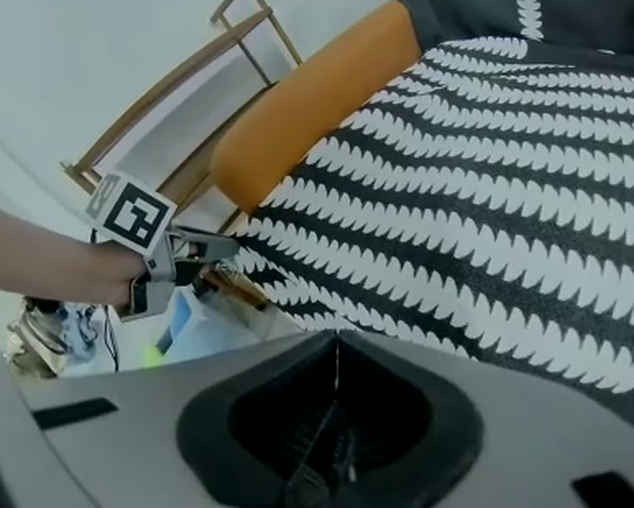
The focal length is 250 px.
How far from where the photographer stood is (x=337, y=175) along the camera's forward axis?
31.9 cm

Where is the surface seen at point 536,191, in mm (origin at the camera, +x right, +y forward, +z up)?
(219, 189, 55)

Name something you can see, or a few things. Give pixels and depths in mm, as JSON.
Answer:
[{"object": "sofa", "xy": [312, 110], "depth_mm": 328}]

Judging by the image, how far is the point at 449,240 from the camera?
22.8cm

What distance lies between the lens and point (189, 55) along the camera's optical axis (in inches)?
26.71

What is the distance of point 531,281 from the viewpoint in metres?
0.174

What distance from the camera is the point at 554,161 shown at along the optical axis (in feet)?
0.614

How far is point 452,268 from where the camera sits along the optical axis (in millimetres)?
221

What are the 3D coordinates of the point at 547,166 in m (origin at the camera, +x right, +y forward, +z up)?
(0.247, 0.190, 0.084)

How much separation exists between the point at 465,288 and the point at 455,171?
13.6cm

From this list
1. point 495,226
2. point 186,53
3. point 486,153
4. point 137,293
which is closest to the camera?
point 495,226

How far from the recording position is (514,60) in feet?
0.985

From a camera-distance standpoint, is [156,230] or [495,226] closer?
[495,226]

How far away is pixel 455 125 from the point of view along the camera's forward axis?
0.922ft

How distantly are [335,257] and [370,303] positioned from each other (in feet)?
0.225

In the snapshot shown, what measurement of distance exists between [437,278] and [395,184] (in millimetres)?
126

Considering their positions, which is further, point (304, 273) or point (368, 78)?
point (368, 78)

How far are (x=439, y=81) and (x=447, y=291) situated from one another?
380mm
